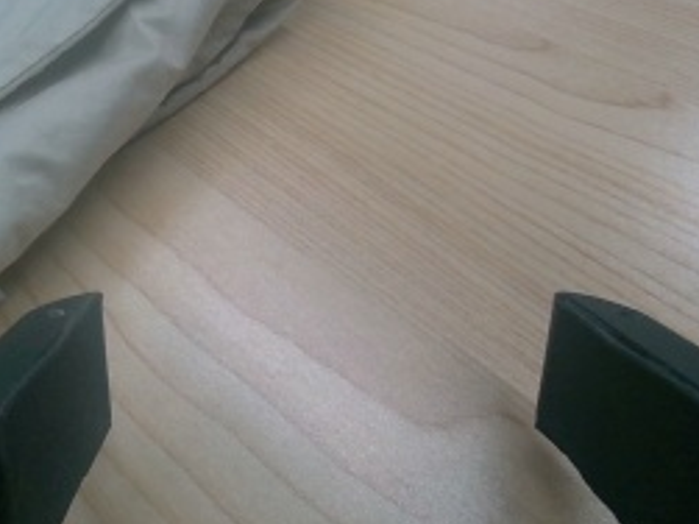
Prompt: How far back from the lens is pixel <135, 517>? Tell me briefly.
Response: Looks like 0.100 metres.

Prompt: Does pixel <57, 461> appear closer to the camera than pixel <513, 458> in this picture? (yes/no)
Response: Yes

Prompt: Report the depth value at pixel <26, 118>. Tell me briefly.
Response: Maybe 0.116 metres.

